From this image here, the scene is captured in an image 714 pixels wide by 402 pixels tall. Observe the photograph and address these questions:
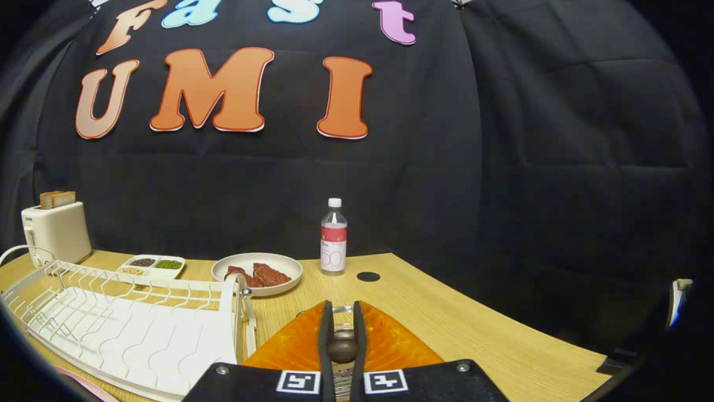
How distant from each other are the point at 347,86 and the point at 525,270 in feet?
2.91

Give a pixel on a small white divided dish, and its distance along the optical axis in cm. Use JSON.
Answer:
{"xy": [152, 266], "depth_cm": 40.6}

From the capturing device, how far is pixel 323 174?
69.3 cm

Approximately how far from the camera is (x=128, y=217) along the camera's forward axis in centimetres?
51.0

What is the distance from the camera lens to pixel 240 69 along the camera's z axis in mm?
574

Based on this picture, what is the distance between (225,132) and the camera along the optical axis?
1.929 feet

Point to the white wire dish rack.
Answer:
(129,324)

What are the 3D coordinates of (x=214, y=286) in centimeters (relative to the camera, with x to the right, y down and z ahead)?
(-20.0, 14.0, 30.4)

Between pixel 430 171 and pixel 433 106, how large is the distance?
0.828 ft

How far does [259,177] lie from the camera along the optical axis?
2.080ft

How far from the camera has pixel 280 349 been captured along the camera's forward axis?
3.44 inches

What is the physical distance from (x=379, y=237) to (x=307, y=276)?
1.002 feet

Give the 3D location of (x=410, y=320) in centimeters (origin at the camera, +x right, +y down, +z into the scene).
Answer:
(8.8, 21.5, 36.0)

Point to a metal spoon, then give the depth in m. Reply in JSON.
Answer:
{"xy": [342, 349], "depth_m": 0.093}

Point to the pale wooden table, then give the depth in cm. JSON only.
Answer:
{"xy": [499, 345], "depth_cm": 26.8}

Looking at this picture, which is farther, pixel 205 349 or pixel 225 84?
pixel 225 84

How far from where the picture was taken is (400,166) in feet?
2.52

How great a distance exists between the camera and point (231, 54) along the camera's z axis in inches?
21.94

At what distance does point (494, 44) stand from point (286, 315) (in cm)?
120.0

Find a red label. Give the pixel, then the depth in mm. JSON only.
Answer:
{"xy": [333, 237], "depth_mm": 527}

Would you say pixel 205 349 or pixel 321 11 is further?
pixel 321 11

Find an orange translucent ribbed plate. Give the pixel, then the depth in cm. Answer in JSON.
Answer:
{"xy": [405, 347], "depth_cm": 9.1}

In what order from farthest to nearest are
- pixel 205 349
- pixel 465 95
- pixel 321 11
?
pixel 465 95 → pixel 321 11 → pixel 205 349
